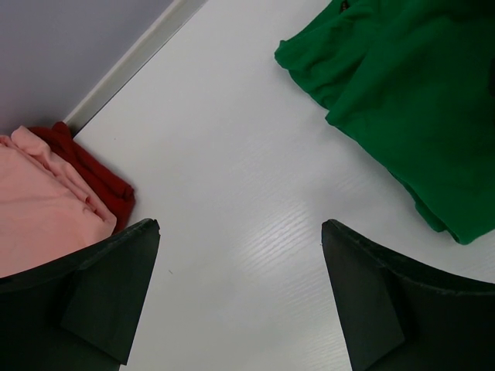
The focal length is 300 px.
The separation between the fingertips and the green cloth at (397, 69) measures 20.0 cm.
